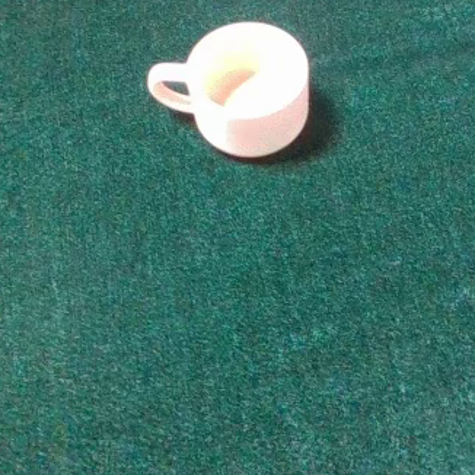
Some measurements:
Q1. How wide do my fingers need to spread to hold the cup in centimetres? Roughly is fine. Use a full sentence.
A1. To fit around the cup, the fingers should spread 6 cm.

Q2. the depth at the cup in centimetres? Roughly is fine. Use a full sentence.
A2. The cup has a depth from the camera of 44 cm.

